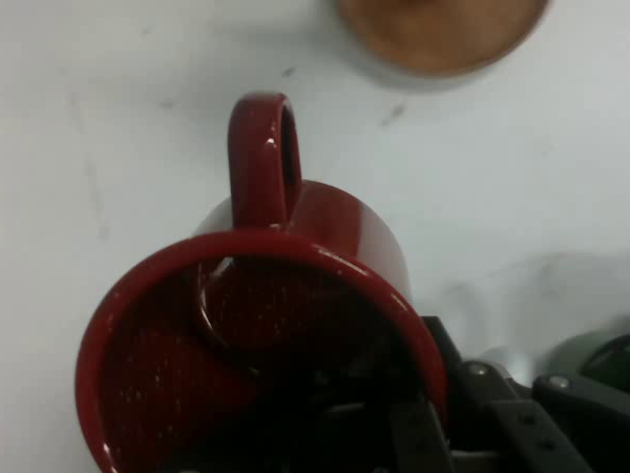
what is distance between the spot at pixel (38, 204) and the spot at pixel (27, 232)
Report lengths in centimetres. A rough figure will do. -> 2 centimetres
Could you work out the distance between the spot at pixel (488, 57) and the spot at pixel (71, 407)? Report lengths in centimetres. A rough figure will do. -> 38 centimetres
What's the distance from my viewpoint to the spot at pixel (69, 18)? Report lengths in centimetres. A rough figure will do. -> 47 centimetres
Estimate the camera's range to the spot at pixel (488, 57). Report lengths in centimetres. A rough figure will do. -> 43 centimetres
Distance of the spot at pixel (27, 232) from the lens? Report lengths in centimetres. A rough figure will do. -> 46 centimetres
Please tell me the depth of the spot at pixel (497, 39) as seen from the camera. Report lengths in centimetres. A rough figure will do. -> 43 centimetres
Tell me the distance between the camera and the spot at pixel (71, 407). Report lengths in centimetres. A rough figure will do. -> 46 centimetres
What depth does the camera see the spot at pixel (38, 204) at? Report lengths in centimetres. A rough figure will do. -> 46 centimetres
